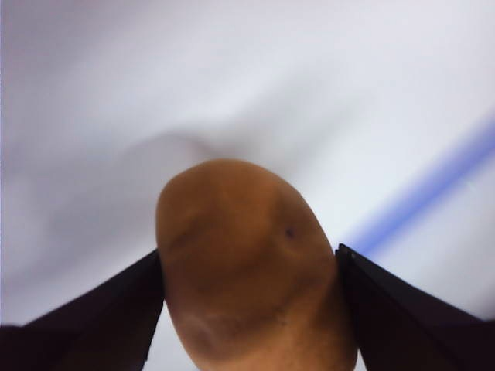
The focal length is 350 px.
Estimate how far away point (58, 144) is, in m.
0.15
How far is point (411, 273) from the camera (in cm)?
22.5
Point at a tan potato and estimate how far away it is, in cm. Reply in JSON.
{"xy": [255, 303], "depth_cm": 9.1}
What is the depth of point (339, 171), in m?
0.19
